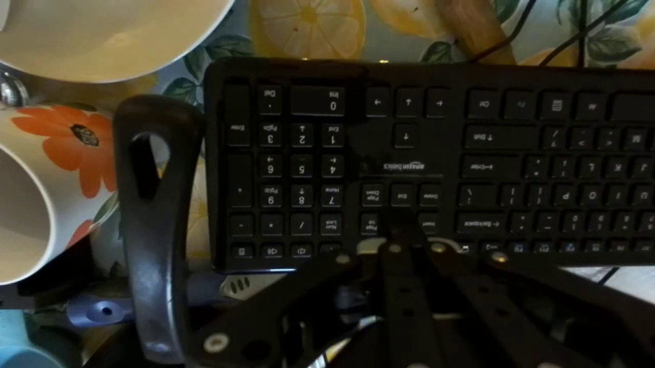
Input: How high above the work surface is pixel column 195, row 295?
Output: Approximately 1.1in.
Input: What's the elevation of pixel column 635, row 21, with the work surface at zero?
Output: Approximately 0.0in.
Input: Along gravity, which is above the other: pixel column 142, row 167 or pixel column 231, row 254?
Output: Pixel column 142, row 167.
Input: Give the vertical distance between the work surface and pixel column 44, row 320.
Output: Approximately 0.0in.
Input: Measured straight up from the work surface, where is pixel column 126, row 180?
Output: Approximately 4.4in.
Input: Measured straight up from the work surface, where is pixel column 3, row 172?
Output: Approximately 1.6in.
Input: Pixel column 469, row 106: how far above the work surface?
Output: Approximately 1.2in.
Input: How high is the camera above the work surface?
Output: Approximately 10.5in.
